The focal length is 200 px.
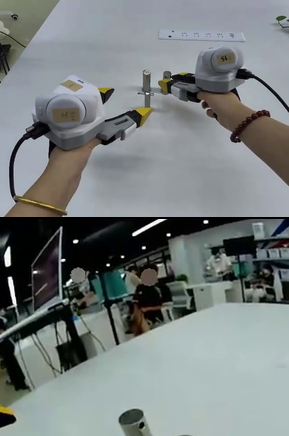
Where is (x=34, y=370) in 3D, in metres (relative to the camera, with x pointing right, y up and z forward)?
(-1.128, -0.357, 1.790)

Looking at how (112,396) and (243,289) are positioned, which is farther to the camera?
(243,289)

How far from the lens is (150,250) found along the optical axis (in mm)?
6006

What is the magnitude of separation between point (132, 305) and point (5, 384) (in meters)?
3.277

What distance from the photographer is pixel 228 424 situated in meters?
0.173

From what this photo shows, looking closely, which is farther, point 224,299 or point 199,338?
point 224,299

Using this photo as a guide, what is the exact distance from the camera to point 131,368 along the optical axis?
0.399m

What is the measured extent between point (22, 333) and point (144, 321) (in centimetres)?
166.0

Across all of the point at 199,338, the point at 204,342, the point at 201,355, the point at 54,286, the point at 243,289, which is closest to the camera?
the point at 201,355

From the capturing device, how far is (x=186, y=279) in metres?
4.341

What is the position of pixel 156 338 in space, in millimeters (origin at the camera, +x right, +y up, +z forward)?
(35, -32, 569)

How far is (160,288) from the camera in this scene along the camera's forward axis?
2.585 meters

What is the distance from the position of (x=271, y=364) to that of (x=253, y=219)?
5.791 metres

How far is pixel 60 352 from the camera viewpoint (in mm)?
2120

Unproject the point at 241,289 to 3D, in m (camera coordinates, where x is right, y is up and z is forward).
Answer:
(1.804, 0.813, 3.529)

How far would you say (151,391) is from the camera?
0.287m

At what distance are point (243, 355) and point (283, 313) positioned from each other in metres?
0.404

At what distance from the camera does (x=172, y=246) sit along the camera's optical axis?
565.6 cm

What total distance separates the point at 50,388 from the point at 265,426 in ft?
1.419

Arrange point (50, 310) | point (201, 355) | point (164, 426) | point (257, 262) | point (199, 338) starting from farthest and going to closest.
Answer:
point (257, 262) > point (50, 310) > point (199, 338) > point (201, 355) > point (164, 426)

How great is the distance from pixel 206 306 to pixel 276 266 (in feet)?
8.768

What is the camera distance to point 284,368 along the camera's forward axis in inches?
9.64
